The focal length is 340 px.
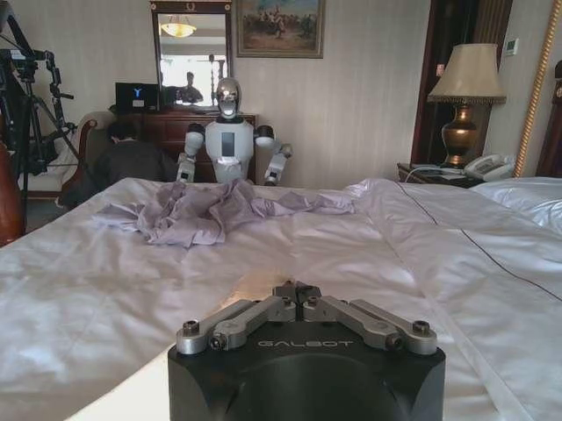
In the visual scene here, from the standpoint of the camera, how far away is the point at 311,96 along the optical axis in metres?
3.333

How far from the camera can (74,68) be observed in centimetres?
321.3

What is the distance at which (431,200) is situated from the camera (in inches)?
48.30

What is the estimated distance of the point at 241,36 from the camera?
10.335 ft

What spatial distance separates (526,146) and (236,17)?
254.5 centimetres

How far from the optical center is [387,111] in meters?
3.372

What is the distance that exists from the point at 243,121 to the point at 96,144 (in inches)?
55.80

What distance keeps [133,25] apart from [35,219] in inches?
75.57

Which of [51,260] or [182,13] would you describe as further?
[182,13]

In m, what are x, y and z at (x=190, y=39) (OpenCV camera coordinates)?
(-0.785, -1.584, 3.123)

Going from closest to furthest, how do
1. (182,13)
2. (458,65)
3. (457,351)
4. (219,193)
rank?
(457,351) < (219,193) < (458,65) < (182,13)

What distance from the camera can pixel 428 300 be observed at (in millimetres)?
674

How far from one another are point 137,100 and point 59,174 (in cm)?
87.8

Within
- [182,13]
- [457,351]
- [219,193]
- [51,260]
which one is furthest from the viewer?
[182,13]

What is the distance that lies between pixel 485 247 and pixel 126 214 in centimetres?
99.2

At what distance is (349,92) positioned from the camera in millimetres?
3320

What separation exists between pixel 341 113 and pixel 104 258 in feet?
9.733

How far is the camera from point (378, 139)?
11.342 feet

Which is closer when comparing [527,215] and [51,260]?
[51,260]

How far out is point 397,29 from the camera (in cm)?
314.3

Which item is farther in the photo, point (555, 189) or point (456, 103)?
point (456, 103)

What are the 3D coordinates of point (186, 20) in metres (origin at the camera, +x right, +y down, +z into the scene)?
(-0.813, -1.734, 3.071)

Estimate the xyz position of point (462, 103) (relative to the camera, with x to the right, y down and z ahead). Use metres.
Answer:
(1.142, -0.678, 2.101)
